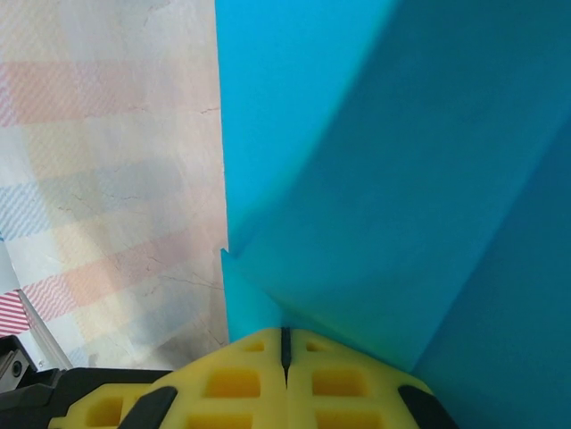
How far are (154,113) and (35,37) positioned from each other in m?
0.106

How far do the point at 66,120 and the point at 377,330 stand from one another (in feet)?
0.560

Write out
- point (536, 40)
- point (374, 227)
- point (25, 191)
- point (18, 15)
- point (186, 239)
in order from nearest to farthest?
point (536, 40), point (374, 227), point (186, 239), point (18, 15), point (25, 191)

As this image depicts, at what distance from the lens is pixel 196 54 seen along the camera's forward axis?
87mm

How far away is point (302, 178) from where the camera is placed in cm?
7.4

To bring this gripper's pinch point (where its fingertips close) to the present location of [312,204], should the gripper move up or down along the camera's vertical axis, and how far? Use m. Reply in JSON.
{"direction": "up", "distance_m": 0.038}

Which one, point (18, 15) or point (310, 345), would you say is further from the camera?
point (18, 15)

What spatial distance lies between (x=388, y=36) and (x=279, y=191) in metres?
0.038

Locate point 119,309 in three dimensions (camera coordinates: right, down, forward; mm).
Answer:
(-92, 54, 200)

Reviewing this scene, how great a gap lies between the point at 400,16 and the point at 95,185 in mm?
156

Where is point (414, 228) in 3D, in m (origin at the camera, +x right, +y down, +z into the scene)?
(0.023, 0.002, 0.061)

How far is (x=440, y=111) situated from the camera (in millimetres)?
52

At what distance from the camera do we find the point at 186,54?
9.0 cm

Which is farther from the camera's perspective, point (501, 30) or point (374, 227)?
point (374, 227)

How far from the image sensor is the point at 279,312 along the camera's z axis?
93 millimetres

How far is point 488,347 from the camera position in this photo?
5.8cm

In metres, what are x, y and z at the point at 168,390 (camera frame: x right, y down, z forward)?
(-0.020, 0.031, 0.062)

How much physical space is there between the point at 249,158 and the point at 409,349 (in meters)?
0.054

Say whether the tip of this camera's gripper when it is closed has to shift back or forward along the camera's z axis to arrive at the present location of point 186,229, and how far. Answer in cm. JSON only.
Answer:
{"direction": "forward", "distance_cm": 2.5}

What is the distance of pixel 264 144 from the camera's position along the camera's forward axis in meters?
0.079

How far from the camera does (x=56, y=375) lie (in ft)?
0.478

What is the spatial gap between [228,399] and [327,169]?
0.148 ft

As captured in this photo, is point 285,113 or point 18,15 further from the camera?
point 18,15

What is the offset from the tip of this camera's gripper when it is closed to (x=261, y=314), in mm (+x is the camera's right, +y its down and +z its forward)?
(-7, -7, 7)

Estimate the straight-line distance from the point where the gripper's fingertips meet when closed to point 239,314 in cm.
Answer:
2.2

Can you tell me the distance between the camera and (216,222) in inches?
4.10

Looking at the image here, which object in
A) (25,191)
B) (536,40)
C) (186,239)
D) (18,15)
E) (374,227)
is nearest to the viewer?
(536,40)
